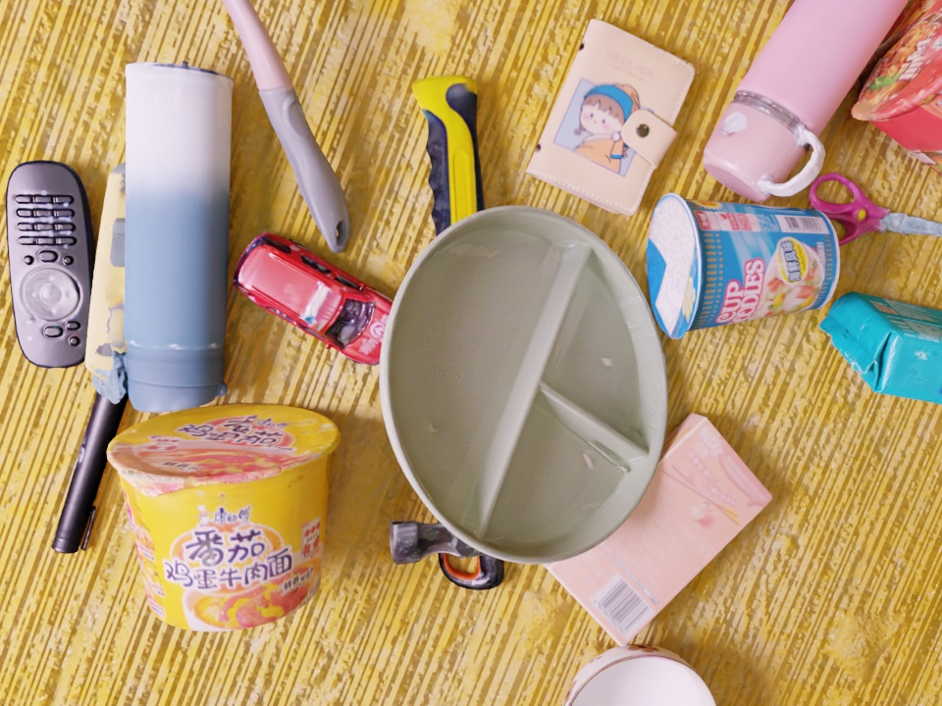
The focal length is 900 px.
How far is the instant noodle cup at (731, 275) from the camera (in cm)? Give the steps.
Edges: (646, 265), (839, 265)
True span across the view ~ 13.3 cm
Span in pixels = 839 - 646 = 193 px
Depth = focal length * true span / span in pixels = 900 * 13.3 / 193 = 62.0 cm
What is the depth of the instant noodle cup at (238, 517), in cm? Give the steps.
Edges: (107, 451), (334, 451)
True span across the view ~ 14.7 cm
Span in pixels = 334 - 107 = 227 px
Depth = focal length * true span / span in pixels = 900 * 14.7 / 227 = 58.3 cm
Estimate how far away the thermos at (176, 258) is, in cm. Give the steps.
Edges: (178, 65), (176, 411)
True span across the view ~ 22.4 cm
Span in pixels = sqrt((178 - 176)**2 + (411 - 65)**2) = 346 px
Depth = focal length * true span / span in pixels = 900 * 22.4 / 346 = 58.3 cm
